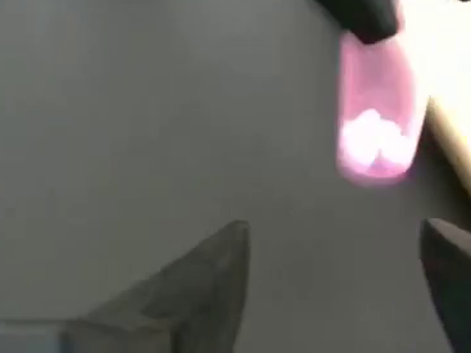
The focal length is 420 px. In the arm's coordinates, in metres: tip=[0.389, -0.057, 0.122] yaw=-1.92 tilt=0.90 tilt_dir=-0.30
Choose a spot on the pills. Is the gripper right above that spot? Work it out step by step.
Pills: at (375, 150)
Going straight down, the gripper lands at: (326, 323)
Gap right in the image: about 0.012 m
Gap up in the image: about 0.022 m
Image right, in the arm's axes = (cos(yaw), sin(yaw)) = (cos(-1.92), sin(-1.92)) = (-0.342, -0.940)
Image up, in the arm's axes = (-sin(yaw), cos(yaw)) = (0.940, -0.342)
Move = gap right * image right + gap up * image up = 0.012 * (-0.342, -0.940) + 0.022 * (0.940, -0.342) = (0.017, -0.019) m
Goal = tip + move = (0.389, -0.057) + (0.017, -0.019) = (0.406, -0.076) m
Distance to move = sqrt(0.017^2 + (-0.019)^2) = 0.025 m
Lined up (within 0.02 m)? 0.025 >= 0.02, so no
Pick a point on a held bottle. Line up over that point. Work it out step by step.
Held bottle: at (375, 117)
Going straight down, the gripper lands at: (326, 323)
Gap right in the image: about 0.011 m
Gap up in the image: about 0.026 m
Image right, in the arm's axes = (cos(yaw), sin(yaw)) = (cos(-1.92), sin(-1.92)) = (-0.342, -0.940)
Image up, in the arm's axes = (-sin(yaw), cos(yaw)) = (0.940, -0.342)
Move = gap right * image right + gap up * image up = 0.011 * (-0.342, -0.940) + 0.026 * (0.940, -0.342) = (0.021, -0.019) m
Goal = tip + move = (0.389, -0.057) + (0.021, -0.019) = (0.410, -0.076) m
Distance to move = sqrt(0.021^2 + (-0.019)^2) = 0.028 m
Lined up before the move (within 0.02 m)? 0.028 >= 0.02, so no
